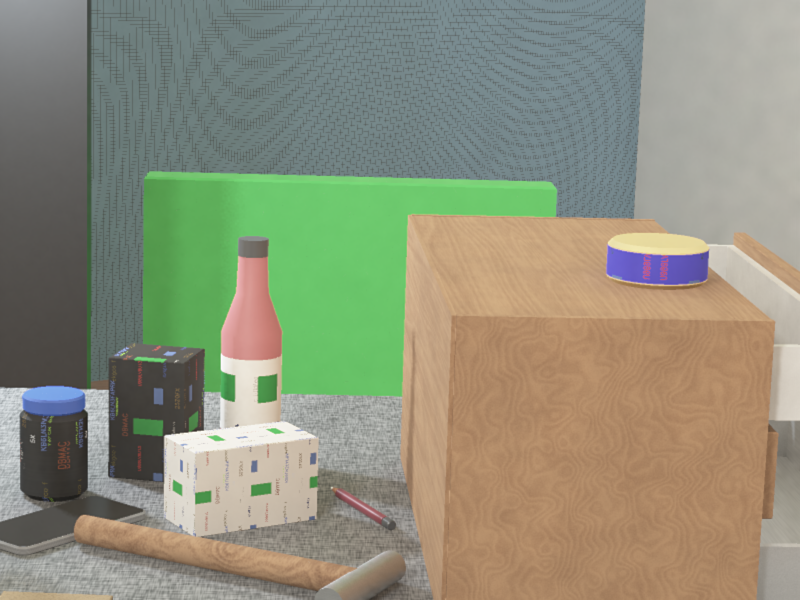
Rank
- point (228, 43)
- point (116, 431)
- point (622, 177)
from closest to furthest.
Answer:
point (116, 431)
point (228, 43)
point (622, 177)

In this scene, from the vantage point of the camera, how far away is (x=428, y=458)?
172.5 cm

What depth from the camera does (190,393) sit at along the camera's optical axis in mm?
1955

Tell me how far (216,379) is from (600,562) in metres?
2.27

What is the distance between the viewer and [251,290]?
77.62 inches

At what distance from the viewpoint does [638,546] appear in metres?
1.58

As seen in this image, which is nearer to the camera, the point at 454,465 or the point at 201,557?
the point at 454,465

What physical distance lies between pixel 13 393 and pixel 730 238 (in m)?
3.36

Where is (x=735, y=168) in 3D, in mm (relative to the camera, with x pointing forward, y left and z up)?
(5326, -887, 348)

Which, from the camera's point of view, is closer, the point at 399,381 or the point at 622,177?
the point at 399,381

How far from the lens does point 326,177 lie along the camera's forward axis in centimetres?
378.0

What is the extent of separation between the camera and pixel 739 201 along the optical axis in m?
5.32

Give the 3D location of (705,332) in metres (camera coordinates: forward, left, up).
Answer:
(1.549, -0.235, -0.025)

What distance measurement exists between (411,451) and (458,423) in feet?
1.23

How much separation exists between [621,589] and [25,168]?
5.547 feet

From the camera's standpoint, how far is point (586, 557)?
1.58 meters

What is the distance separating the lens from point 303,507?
6.045 ft

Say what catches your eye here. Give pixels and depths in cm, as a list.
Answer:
- jar (53,444): 186.5 cm
- phone (60,524): 178.9 cm
